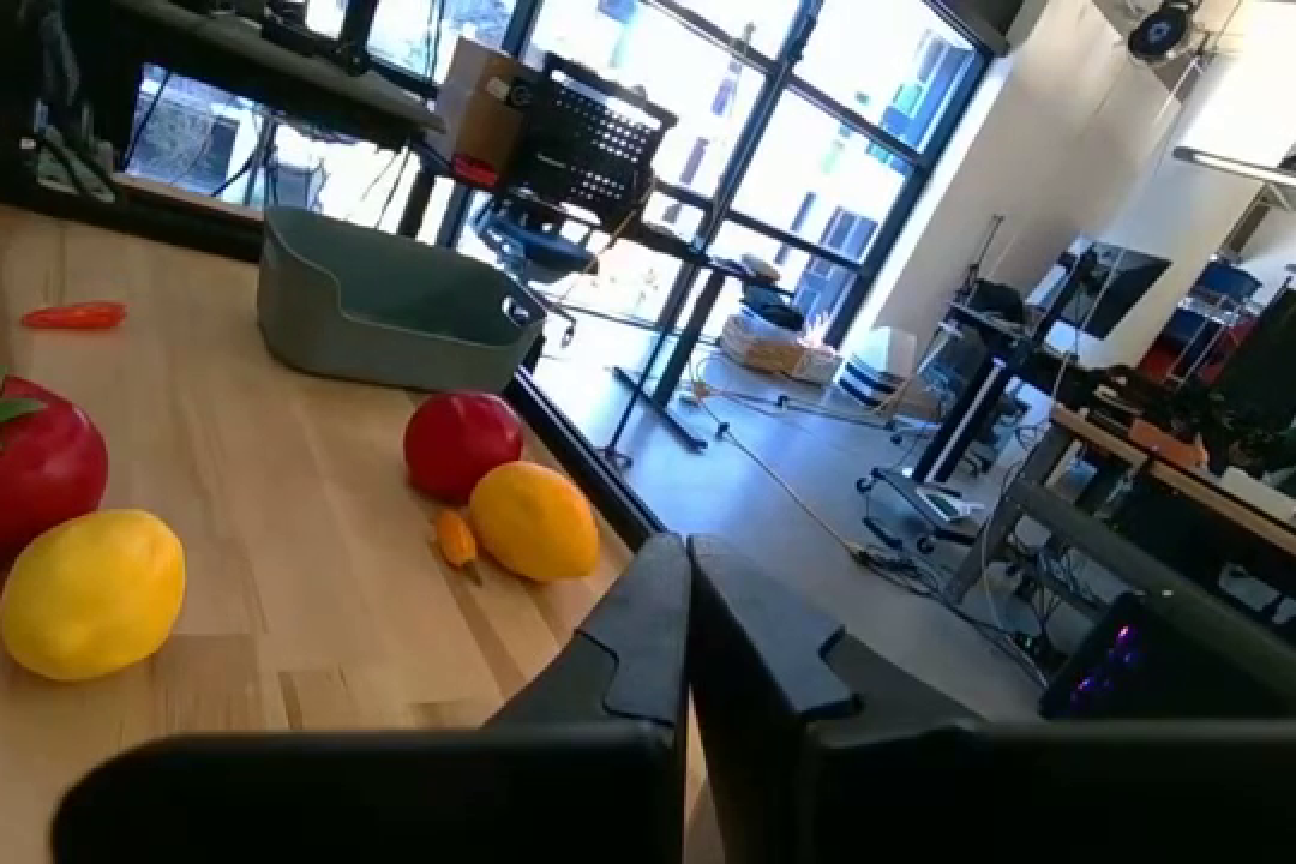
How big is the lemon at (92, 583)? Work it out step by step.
Actual size ≈ 5.3 cm
Endpoints: (92, 514), (92, 678)
Apparent size = 678 - 514 = 164 px
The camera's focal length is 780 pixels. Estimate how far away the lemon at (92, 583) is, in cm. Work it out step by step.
Distance from the camera = focal length × actual size / apparent size = 780 × 5.3 / 164 = 25.2 cm
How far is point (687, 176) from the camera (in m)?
4.309
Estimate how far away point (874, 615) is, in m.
2.718
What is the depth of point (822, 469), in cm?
401.3
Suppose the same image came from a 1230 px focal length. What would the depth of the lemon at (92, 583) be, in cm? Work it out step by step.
Distance from the camera = focal length × actual size / apparent size = 1230 × 5.3 / 164 = 39.8 cm
